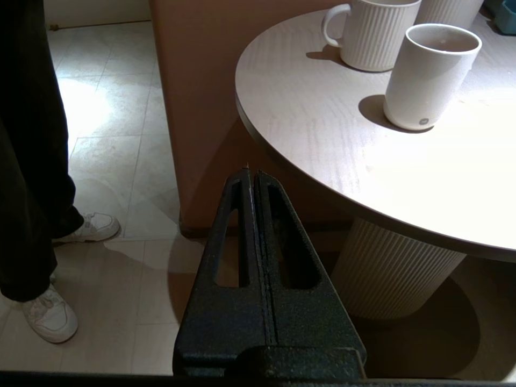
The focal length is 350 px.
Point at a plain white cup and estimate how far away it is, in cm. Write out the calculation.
Position in the image: (420, 69)
Endpoints: (395, 65), (458, 87)
Size in pixels = √((458 − 395)² + (87 − 65)²) = 67 px
Physical size ≈ 7.2 cm
Distance = focal length × physical size ÷ size in pixels = 350 × 7.2 ÷ 67 = 37.6 cm
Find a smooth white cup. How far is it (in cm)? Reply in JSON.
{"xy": [379, 18], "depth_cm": 46.8}
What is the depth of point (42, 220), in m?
0.925
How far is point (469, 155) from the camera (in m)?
0.391
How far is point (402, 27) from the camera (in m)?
0.476
